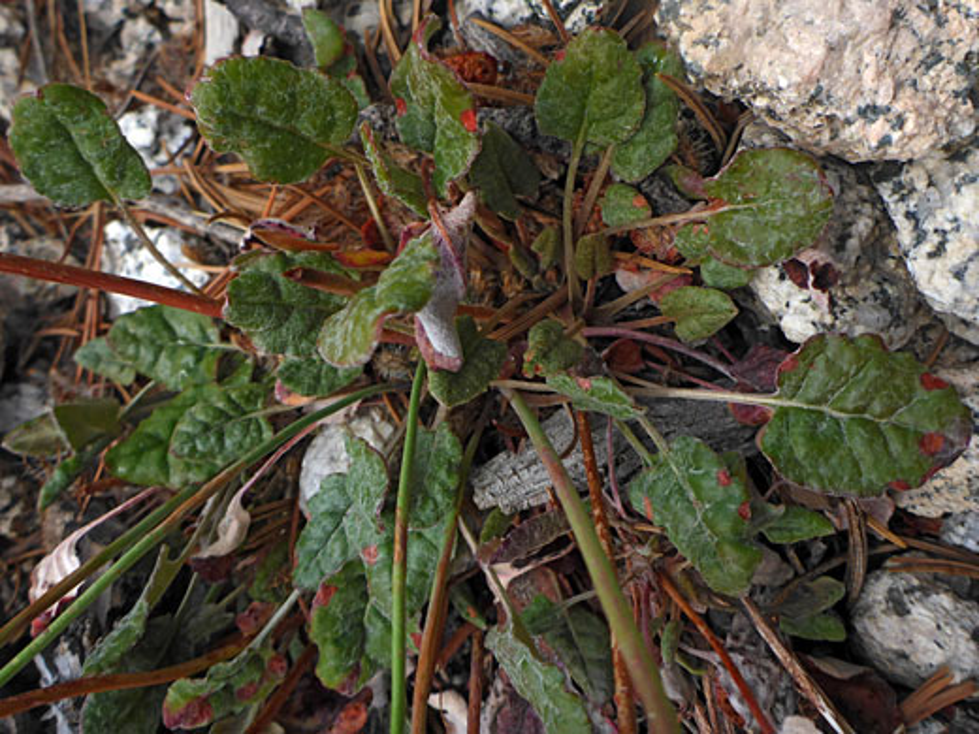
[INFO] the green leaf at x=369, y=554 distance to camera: 15 cm
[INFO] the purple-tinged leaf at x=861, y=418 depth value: 14 cm
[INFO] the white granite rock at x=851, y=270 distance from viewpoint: 15 cm
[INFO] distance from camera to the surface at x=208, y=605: 18 cm
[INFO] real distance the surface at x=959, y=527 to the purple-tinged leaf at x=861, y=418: 4 cm
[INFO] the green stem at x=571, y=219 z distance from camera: 17 cm
